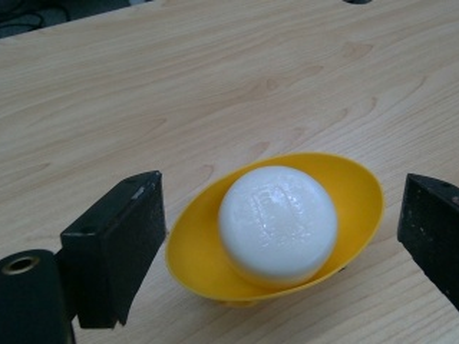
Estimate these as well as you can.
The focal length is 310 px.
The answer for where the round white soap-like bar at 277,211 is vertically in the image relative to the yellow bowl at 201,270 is up.
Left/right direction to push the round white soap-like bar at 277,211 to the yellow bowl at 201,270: left.
